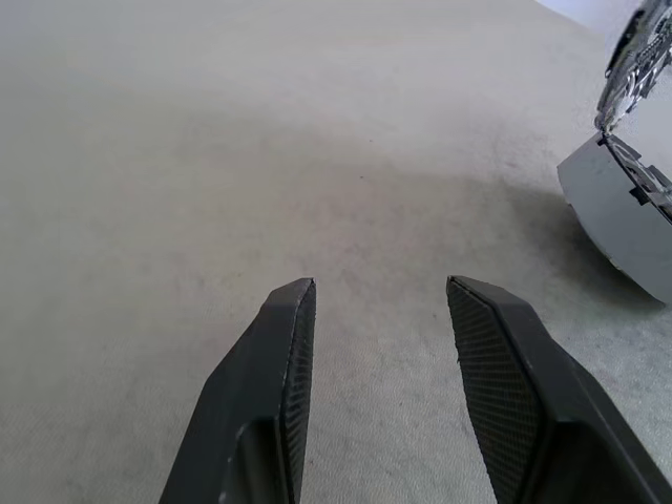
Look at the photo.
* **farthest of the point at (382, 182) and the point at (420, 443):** The point at (382, 182)
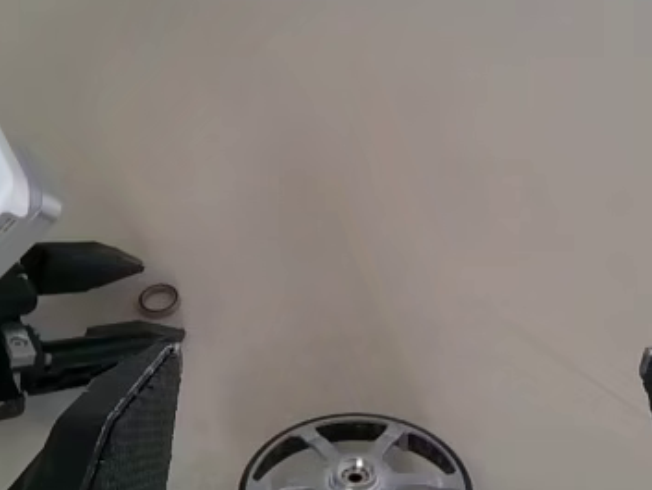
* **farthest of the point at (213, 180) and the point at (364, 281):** The point at (213, 180)
